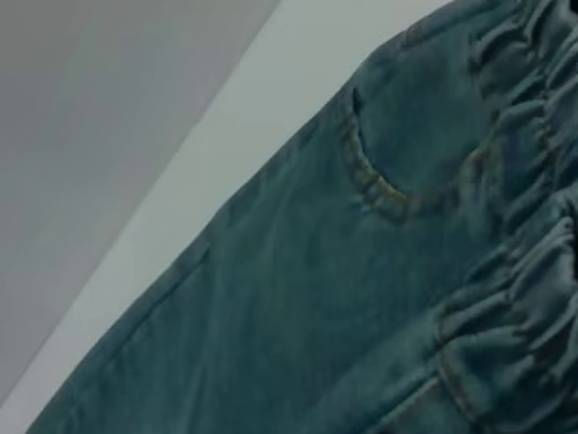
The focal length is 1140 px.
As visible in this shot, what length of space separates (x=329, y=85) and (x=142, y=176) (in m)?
0.169

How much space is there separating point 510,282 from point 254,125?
0.250 m

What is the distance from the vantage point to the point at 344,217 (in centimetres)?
40.7

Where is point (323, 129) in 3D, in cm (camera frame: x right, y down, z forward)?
(1.3, -3.3, 43.5)

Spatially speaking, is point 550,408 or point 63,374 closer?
point 550,408

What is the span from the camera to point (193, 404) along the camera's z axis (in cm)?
47.6

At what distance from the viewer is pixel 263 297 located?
44.7 cm

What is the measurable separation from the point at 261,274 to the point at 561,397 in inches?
7.82

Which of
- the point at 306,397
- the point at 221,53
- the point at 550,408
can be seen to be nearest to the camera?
the point at 550,408

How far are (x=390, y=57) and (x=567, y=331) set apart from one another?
0.154m

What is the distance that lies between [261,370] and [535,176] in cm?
15.9

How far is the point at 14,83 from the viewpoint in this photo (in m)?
0.540

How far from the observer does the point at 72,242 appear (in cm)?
63.4

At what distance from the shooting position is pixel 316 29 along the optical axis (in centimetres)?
49.1

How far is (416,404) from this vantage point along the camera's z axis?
30.2 centimetres

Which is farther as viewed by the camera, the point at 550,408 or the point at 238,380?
the point at 238,380

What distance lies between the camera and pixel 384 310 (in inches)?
14.52

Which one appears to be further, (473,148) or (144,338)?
(144,338)

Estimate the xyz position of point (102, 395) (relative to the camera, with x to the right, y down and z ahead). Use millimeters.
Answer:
(-92, 88, 563)

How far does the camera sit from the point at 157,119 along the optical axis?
57.3 cm

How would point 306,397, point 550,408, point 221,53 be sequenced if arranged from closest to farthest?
1. point 550,408
2. point 306,397
3. point 221,53

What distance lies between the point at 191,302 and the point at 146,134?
113 millimetres

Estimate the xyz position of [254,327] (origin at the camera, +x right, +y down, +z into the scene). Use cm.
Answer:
(-1.4, 4.3, 44.6)
